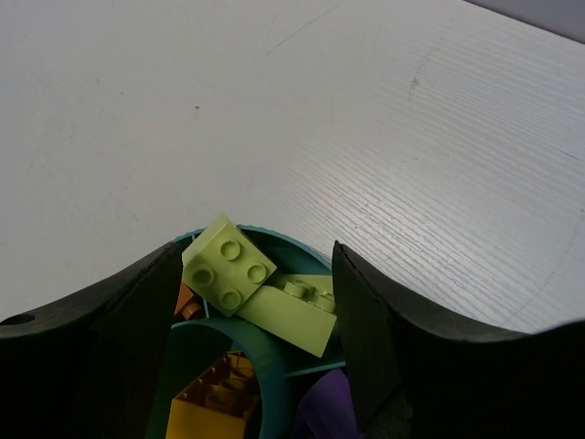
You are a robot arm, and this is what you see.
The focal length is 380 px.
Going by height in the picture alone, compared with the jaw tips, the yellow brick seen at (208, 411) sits lower.
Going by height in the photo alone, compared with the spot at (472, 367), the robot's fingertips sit higher.
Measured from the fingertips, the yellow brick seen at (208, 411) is 2.6in away.
